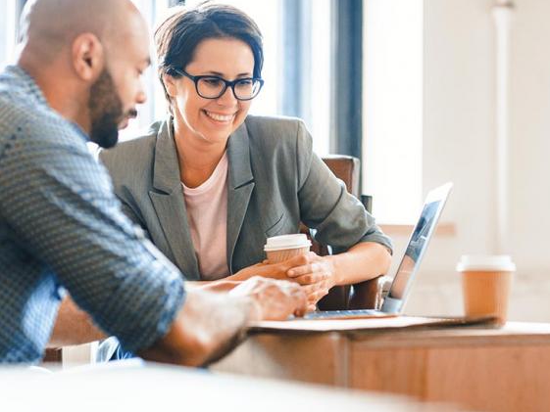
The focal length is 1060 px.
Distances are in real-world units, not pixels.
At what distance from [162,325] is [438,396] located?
368 mm

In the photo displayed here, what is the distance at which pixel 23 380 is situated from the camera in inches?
18.7

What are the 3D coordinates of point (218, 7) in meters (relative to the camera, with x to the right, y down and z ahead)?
(-0.13, -0.44, 2.34)

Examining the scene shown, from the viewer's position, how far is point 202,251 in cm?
230

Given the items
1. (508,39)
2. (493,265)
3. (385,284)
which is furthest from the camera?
(508,39)

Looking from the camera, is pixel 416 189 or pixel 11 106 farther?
pixel 416 189

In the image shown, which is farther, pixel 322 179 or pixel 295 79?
pixel 295 79

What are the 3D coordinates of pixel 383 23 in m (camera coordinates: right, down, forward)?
(0.39, -0.66, 3.81)

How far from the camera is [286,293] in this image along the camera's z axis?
163 centimetres

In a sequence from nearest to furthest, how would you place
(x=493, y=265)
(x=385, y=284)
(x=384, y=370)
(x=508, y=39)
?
1. (x=384, y=370)
2. (x=493, y=265)
3. (x=385, y=284)
4. (x=508, y=39)

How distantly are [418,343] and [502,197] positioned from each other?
231cm

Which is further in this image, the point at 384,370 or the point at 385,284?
the point at 385,284

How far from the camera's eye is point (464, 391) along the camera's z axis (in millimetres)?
1368

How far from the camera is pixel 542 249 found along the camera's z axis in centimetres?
361

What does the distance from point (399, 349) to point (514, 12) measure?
246 centimetres

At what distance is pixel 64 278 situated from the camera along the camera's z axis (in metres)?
1.30

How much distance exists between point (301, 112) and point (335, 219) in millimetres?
1475

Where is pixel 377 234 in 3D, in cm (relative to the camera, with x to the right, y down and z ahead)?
(24, 7, 247)

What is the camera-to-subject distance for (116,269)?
1.29m

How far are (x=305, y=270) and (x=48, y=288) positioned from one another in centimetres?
68

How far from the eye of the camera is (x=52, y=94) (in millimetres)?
1523

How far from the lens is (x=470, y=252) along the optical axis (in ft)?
11.9

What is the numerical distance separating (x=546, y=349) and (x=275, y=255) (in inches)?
29.7
